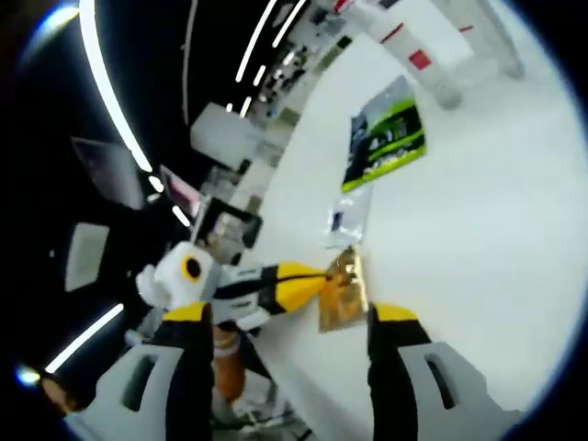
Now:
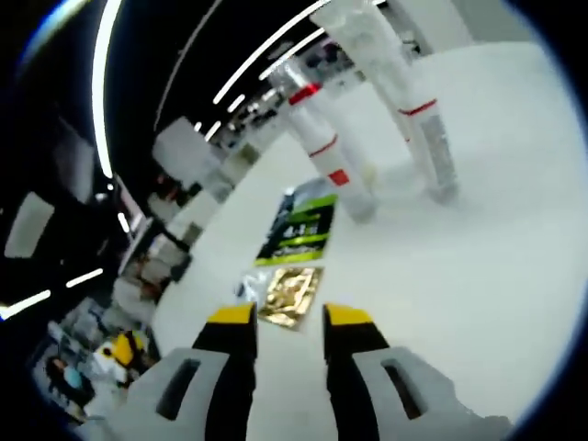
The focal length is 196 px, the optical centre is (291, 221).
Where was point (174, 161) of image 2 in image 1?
[215, 146]
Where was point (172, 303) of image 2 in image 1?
[266, 243]
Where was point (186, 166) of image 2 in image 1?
[230, 147]
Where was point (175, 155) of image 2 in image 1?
[216, 139]
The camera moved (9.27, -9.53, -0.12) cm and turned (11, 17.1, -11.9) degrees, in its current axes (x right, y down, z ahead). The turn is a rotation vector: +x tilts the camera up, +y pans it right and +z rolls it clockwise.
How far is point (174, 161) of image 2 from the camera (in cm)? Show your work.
Match in image 1: (215, 146)
Lens distortion: too large to triangulate
Estimated depth ~ 370.3 cm
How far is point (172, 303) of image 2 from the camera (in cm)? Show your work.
Match in image 1: (266, 243)
Lens distortion: too large to triangulate
Estimated depth ~ 36.4 cm
